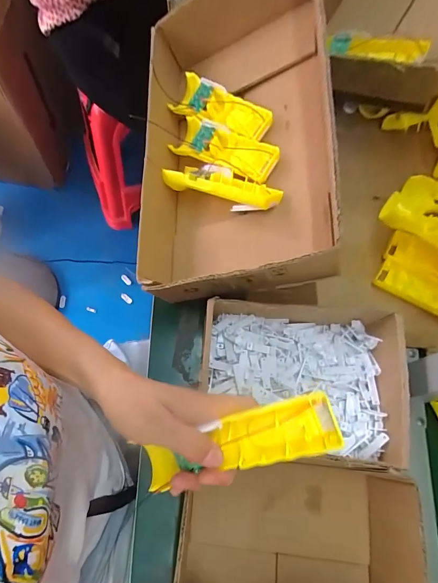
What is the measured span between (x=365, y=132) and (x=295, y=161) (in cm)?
20.3

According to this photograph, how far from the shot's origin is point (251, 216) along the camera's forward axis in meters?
0.451

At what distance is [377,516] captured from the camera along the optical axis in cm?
32.5

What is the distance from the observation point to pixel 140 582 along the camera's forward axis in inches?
11.23

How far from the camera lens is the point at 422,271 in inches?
18.50

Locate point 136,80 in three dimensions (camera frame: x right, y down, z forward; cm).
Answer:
(-20.6, -47.2, 87.2)

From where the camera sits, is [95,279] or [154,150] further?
[95,279]

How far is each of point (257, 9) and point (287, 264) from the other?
19.66 inches

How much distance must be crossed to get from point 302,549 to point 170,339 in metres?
0.315

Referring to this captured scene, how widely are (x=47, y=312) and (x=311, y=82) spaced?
43.4 cm

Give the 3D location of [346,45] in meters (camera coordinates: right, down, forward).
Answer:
(0.180, -0.348, 0.613)

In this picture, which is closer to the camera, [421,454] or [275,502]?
[275,502]

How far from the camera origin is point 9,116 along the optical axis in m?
1.122

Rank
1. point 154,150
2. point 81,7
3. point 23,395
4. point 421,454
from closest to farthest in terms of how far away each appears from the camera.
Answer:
1. point 23,395
2. point 421,454
3. point 154,150
4. point 81,7

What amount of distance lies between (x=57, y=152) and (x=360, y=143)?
4.052ft

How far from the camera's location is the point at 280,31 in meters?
0.564

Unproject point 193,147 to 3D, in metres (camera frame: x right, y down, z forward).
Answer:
(-0.042, -0.191, 0.515)

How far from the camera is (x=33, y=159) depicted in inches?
50.50

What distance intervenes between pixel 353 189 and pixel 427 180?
0.088m

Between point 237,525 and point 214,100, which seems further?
point 214,100

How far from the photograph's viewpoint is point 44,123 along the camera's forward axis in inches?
51.95

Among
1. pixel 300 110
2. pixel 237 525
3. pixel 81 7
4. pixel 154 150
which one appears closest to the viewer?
pixel 237 525

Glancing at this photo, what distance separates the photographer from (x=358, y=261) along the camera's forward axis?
49.0cm
